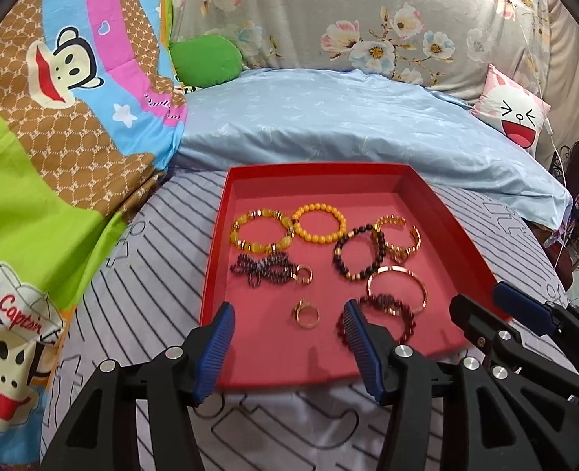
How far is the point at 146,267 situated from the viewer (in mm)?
228

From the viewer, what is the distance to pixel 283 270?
0.22 m

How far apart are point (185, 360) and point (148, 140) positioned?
1.422 feet

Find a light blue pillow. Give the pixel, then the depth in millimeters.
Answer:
(347, 120), 452 millimeters

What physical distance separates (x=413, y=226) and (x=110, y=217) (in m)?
0.40

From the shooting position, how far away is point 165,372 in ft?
0.20

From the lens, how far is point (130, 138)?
0.35m

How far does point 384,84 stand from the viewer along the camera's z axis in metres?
0.83

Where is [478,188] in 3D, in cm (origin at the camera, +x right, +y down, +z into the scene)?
(42.3, -10.7, 41.1)

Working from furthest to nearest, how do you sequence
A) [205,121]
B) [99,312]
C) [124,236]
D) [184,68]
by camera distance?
[184,68]
[205,121]
[124,236]
[99,312]

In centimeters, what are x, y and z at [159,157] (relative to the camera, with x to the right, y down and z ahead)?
(-23.0, -14.0, 36.9)

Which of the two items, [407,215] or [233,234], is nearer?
[233,234]

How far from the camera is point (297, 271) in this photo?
22.4cm

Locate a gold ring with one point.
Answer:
(307, 315)

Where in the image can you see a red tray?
(225, 206)

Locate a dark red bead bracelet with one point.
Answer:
(405, 315)

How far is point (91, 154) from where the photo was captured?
0.902ft

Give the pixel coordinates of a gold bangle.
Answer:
(398, 287)

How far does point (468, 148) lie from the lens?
428 millimetres

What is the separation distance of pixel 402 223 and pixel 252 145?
29.0 cm

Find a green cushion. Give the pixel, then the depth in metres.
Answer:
[205,59], 0.739 metres

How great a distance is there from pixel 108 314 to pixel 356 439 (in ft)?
0.81

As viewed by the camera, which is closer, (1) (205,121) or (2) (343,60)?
(1) (205,121)
